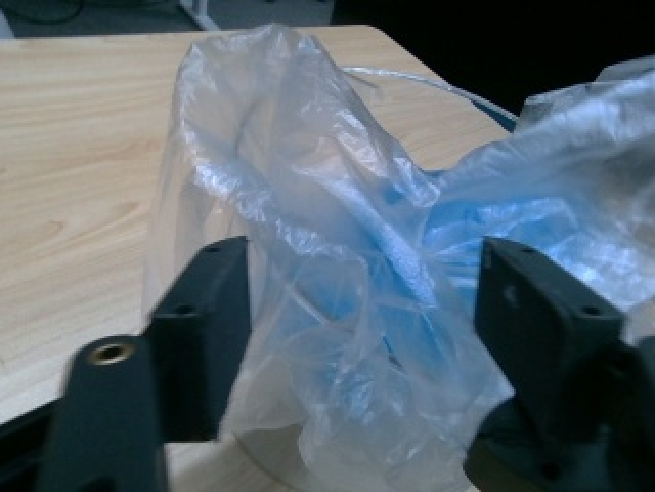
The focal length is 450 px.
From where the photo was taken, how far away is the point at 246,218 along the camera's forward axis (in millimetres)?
121

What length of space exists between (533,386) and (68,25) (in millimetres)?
1960

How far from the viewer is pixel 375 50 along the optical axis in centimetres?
61.6

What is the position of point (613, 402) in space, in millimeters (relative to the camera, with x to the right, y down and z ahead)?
(42, 23, 66)

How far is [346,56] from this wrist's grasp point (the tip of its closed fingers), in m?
0.53

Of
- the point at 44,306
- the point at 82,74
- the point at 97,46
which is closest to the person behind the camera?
the point at 44,306

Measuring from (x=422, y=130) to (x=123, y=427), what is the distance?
498mm

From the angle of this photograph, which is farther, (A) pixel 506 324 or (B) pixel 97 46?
(B) pixel 97 46

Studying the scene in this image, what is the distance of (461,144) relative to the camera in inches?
20.13

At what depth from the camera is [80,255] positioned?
280mm

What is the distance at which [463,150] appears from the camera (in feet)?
1.65

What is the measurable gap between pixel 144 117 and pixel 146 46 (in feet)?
0.42

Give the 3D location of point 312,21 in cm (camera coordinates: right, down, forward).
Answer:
(-7.7, -111.2, 219.6)

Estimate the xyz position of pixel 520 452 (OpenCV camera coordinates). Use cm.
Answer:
(3.0, 3.2, 6.8)

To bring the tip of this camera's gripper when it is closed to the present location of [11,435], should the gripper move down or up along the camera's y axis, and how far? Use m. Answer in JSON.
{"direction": "down", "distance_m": 0.018}

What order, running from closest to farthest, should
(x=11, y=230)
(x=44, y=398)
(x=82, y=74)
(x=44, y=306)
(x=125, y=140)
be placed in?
(x=44, y=398) → (x=44, y=306) → (x=11, y=230) → (x=125, y=140) → (x=82, y=74)

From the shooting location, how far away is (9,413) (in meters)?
0.21

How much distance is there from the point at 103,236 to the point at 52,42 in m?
0.25

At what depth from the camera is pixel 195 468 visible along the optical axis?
22.2 cm

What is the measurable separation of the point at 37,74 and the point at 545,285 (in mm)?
452

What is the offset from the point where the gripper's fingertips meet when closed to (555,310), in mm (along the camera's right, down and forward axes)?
(28, 3, -44)

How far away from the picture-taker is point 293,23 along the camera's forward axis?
6.961 feet

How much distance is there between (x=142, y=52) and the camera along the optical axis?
451 mm

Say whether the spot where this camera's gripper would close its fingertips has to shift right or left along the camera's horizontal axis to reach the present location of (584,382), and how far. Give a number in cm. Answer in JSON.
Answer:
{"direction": "right", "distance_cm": 3.2}

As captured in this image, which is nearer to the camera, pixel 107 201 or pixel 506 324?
pixel 506 324

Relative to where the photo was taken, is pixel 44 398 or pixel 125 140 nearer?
pixel 44 398
